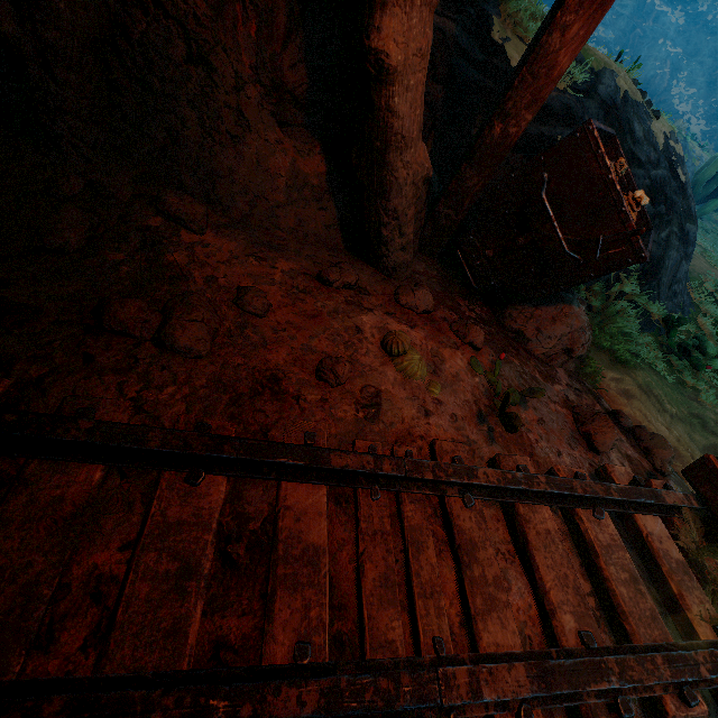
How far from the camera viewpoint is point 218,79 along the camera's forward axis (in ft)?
6.67

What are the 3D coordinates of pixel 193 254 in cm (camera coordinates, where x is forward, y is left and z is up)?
(206, 95, 60)

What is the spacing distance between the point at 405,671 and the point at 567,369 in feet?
9.42

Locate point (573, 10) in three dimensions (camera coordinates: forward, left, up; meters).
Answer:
(2.00, -1.20, 1.94)

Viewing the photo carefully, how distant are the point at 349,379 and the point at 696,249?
13025mm

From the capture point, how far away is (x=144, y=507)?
127cm

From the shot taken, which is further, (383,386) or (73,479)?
(383,386)

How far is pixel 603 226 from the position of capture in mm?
2510

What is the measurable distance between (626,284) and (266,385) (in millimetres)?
5235

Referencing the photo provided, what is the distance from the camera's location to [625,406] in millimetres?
3393

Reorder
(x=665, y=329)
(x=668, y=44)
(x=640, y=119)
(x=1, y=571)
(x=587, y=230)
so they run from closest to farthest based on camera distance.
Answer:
(x=1, y=571), (x=587, y=230), (x=640, y=119), (x=665, y=329), (x=668, y=44)

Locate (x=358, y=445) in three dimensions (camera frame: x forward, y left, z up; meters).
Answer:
(1.68, 0.00, -0.41)

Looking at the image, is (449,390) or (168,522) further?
(449,390)

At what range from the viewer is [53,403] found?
4.44 feet

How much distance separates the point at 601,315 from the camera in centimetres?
448

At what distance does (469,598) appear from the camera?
1.41 metres

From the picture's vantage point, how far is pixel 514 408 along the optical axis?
95.7 inches

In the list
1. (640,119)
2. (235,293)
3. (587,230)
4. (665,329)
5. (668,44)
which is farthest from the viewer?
(668,44)

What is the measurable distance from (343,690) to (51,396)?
1.43m

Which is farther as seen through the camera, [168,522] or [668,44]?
[668,44]

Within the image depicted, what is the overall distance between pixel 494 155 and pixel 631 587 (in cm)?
273

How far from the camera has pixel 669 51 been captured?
111 feet

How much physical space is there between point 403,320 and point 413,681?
1.83 m
